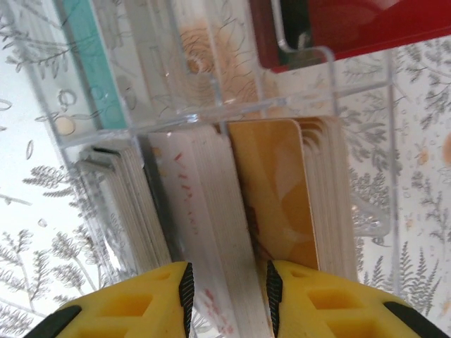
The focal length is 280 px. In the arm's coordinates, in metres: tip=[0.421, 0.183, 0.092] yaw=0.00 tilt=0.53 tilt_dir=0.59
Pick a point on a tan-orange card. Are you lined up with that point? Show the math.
Tan-orange card: at (278, 191)
Going straight down, the gripper lands at: (229, 271)
Gap right in the image ~ 0.011 m
Gap up in the image ~ 0.030 m
Image right, in the arm's axes = (cos(yaw), sin(yaw)) = (cos(0.00), sin(0.00)) = (1.000, 0.000)
Image up, in the arm's axes = (-sin(yaw), cos(yaw)) = (0.000, 1.000)
Move = gap right * image right + gap up * image up = 0.011 * (1.000, 0.000) + 0.030 * (0.000, 1.000) = (0.011, 0.030) m
Goal = tip + move = (0.421, 0.183) + (0.011, 0.030) = (0.432, 0.213) m
Distance to move = sqrt(0.011**2 + 0.030**2) = 0.032 m
Lined up (within 0.02 m)? 0.032 >= 0.02, so no
